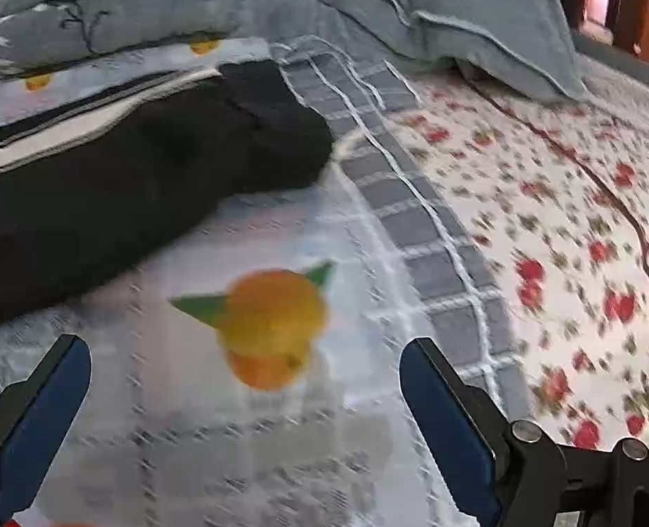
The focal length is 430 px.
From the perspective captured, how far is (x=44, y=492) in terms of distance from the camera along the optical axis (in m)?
0.142

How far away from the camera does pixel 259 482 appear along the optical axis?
165 millimetres

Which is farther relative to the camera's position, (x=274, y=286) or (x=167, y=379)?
(x=274, y=286)

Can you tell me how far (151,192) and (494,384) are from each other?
222 mm

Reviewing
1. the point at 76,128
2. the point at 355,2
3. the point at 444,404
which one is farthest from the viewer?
the point at 355,2

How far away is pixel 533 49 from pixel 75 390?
20.76 inches

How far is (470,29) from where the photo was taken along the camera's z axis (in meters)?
0.408

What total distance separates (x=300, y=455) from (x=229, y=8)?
0.517 meters

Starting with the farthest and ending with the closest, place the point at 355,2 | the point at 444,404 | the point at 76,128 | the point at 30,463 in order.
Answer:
the point at 355,2, the point at 76,128, the point at 444,404, the point at 30,463

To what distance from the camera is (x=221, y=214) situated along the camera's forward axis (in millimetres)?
257

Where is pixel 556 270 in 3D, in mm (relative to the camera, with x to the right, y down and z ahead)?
(147, 7, 244)

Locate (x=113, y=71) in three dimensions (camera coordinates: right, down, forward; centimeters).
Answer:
(-27.1, -25.2, 47.4)

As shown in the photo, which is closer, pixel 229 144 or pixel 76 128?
pixel 229 144

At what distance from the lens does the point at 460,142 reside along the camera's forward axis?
35.6 centimetres

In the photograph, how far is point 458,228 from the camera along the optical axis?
257mm

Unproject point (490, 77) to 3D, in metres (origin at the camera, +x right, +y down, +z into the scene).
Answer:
(0.230, -0.236, 0.504)

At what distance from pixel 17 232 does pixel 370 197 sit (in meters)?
0.228

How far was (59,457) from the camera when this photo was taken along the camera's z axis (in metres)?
0.152

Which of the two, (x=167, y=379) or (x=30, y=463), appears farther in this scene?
(x=167, y=379)

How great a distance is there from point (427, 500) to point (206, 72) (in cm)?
33.6

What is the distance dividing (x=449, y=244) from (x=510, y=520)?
202 millimetres

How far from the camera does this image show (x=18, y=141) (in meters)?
0.307

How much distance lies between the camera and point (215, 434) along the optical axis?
0.173m
